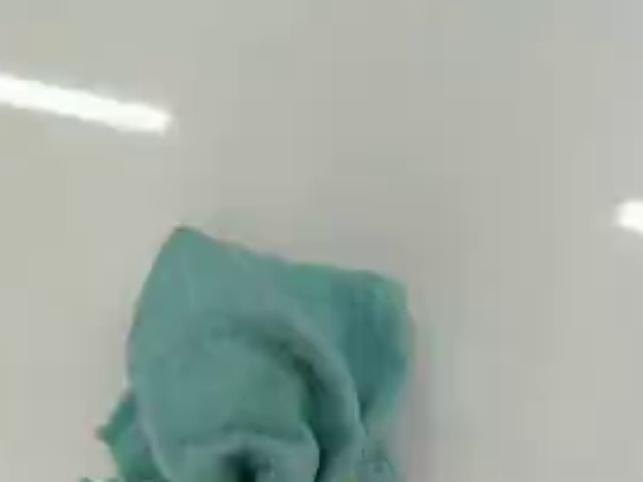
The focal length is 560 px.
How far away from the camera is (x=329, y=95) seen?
288 millimetres

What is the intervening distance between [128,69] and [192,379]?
202 mm

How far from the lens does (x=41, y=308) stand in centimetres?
25.7

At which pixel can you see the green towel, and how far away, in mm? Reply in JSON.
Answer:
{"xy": [237, 365], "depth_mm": 139}

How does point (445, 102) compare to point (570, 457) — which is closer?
point (570, 457)

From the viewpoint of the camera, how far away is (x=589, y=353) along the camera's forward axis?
0.833 ft

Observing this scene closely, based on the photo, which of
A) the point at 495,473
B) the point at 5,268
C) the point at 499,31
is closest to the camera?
the point at 495,473

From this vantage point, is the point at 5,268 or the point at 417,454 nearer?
the point at 417,454

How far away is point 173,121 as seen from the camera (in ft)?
0.932

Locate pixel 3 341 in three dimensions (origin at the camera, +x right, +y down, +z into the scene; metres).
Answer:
(-0.149, 0.045, 0.252)

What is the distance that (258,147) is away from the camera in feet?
0.920

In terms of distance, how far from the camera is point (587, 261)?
0.874ft

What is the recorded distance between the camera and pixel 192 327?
5.59 inches

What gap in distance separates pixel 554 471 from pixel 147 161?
232 mm

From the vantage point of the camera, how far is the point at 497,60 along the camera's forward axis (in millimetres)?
294

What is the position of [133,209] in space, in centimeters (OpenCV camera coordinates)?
(-8.8, -1.4, 27.1)

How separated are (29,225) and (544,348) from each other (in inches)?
9.59

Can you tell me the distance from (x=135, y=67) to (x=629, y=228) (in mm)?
239
